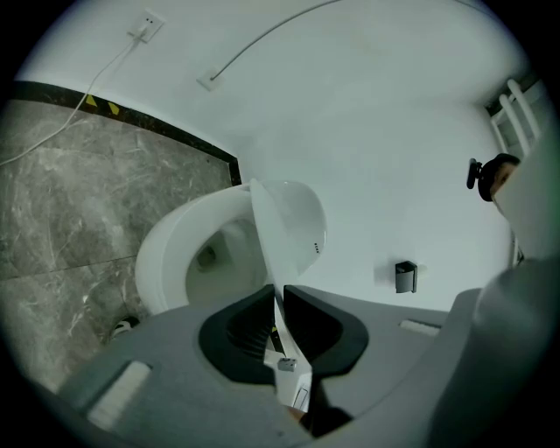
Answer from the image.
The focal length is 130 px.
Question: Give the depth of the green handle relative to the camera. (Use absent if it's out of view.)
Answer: absent

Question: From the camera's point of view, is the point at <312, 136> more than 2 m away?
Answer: Nope.

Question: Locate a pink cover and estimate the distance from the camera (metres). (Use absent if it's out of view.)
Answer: absent

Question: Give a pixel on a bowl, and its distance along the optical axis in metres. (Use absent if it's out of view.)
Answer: <171, 258>, 0.164 m

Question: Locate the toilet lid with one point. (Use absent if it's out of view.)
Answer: <288, 222>

